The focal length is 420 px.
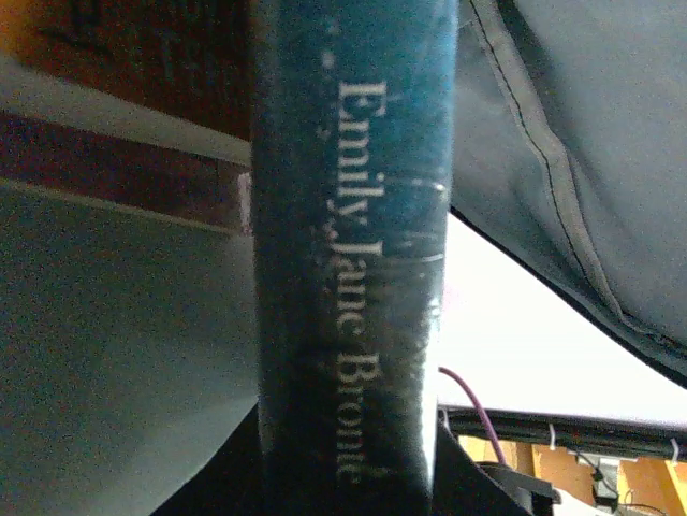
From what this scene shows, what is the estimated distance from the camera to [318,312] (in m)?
0.049

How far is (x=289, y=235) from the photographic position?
0.158 feet

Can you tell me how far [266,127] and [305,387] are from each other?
3.1 centimetres

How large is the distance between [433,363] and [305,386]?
0.63 inches

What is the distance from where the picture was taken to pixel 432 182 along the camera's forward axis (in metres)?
0.048

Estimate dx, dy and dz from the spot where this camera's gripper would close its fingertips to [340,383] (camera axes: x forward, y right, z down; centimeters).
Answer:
(-4.5, -0.1, -2.0)

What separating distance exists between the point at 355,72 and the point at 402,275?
23mm

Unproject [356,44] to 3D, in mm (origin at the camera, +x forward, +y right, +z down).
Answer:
(43, 2, -22)

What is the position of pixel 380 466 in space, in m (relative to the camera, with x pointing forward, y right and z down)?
(0.053, 0.005, 0.026)

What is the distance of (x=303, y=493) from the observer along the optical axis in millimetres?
54

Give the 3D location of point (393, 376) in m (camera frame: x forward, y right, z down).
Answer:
(0.051, 0.007, 0.014)

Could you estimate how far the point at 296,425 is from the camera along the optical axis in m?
0.052

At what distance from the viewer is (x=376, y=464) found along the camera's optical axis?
53mm

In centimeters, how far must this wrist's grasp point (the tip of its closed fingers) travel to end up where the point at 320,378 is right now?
4.9

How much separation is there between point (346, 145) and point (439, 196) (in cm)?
1.2

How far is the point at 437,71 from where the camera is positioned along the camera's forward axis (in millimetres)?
46

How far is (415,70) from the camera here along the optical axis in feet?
0.146

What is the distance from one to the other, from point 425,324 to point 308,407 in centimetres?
1.8

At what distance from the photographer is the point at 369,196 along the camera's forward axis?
0.154 feet
